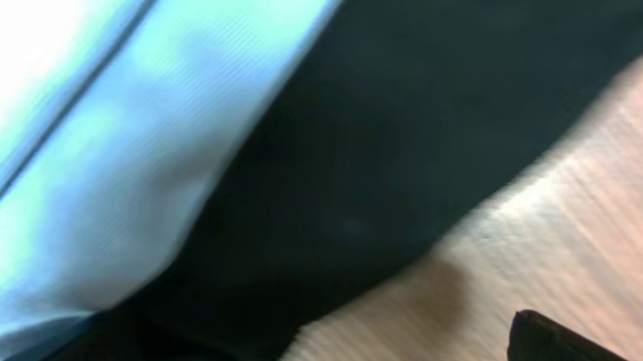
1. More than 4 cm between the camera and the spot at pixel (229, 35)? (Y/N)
Y
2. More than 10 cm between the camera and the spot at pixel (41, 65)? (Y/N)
N
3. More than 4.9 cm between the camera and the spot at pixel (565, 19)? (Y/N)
Y
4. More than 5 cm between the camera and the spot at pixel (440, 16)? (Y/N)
Y
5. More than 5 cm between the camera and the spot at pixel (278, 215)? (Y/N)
Y
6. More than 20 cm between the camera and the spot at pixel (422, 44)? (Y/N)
N
